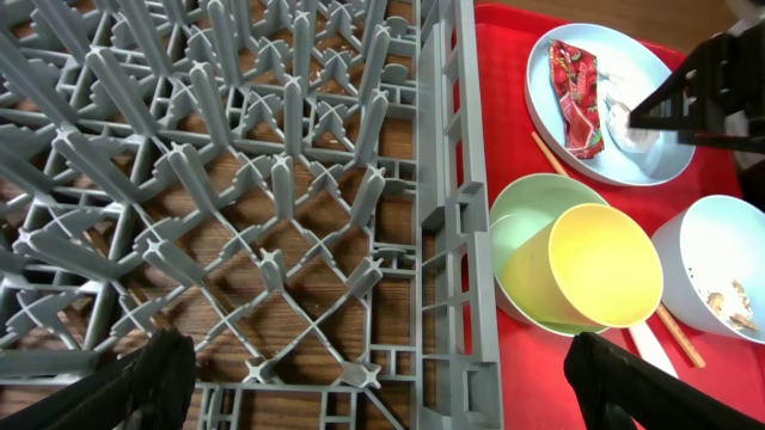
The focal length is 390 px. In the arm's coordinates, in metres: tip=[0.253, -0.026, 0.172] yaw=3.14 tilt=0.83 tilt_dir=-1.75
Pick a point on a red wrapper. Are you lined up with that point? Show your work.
Red wrapper: pixel (571, 61)
Where the gripper would land if lowered vertically: (329, 358)
Error right in the picture ≈ 0.227 m
Error up in the picture ≈ 0.282 m
Picture right, in the arm's axes = (cos(yaw), sin(yaw)) = (cos(3.14), sin(3.14)) = (-1.000, 0.002)
Picture up, in the arm's axes = (-sin(yaw), cos(yaw)) = (-0.002, -1.000)
Move = error right × picture right + error up × picture up = 0.227 × (-1.000, 0.002) + 0.282 × (-0.002, -1.000) = (-0.228, -0.282) m
New position = tip + move = (0.253, -0.026) + (-0.228, -0.282) = (0.025, -0.308) m
Length of the move = √((-0.228)² + (-0.282)²) = 0.363 m
Lined up (within 0.02 m)? 0.363 ≥ 0.02, so no
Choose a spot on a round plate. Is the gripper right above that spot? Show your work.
Round plate: pixel (647, 169)
Where the gripper would land if lowered vertically: (329, 358)
Error right in the picture ≈ 0.296 m
Error up in the picture ≈ 0.173 m
Picture right, in the arm's axes = (cos(yaw), sin(yaw)) = (cos(3.14), sin(3.14)) = (-1.000, 0.002)
Picture up, in the arm's axes = (-sin(yaw), cos(yaw)) = (-0.002, -1.000)
Move = error right × picture right + error up × picture up = 0.296 × (-1.000, 0.002) + 0.173 × (-0.002, -1.000) = (-0.296, -0.172) m
New position = tip + move = (0.253, -0.026) + (-0.296, -0.172) = (-0.043, -0.198) m
Length of the move = √((-0.296)² + (-0.172)²) = 0.342 m
Lined up (within 0.02 m)? 0.342 ≥ 0.02, so no
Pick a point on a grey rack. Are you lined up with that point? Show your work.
Grey rack: pixel (84, 90)
Where the gripper would land if lowered vertically: (329, 358)
Error right in the picture ≈ -0.185 m
Error up in the picture ≈ 0.178 m
Picture right, in the arm's axes = (cos(yaw), sin(yaw)) = (cos(3.14), sin(3.14)) = (-1.000, 0.002)
Picture up, in the arm's axes = (-sin(yaw), cos(yaw)) = (-0.002, -1.000)
Move = error right × picture right + error up × picture up = -0.185 × (-1.000, 0.002) + 0.178 × (-0.002, -1.000) = (0.185, -0.178) m
New position = tip + move = (0.253, -0.026) + (0.185, -0.178) = (0.438, -0.204) m
Length of the move = √(0.185² + (-0.178)²) = 0.257 m
Lined up (within 0.02 m)? 0.257 ≥ 0.02, so no
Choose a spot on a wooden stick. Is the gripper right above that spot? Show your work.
Wooden stick: pixel (697, 360)
Where the gripper would land if lowered vertically: (329, 358)
Error right in the picture ≈ 0.295 m
Error up in the picture ≈ 0.000 m
Picture right, in the arm's axes = (cos(yaw), sin(yaw)) = (cos(3.14), sin(3.14)) = (-1.000, 0.002)
Picture up, in the arm's axes = (-sin(yaw), cos(yaw)) = (-0.002, -1.000)
Move = error right × picture right + error up × picture up = 0.295 × (-1.000, 0.002) + 0.000 × (-0.002, -1.000) = (-0.295, 0.001) m
New position = tip + move = (0.253, -0.026) + (-0.295, 0.001) = (-0.042, -0.025) m
Length of the move = √((-0.295)² + 0.001²) = 0.295 m
Lined up (within 0.02 m)? 0.295 ≥ 0.02, so no
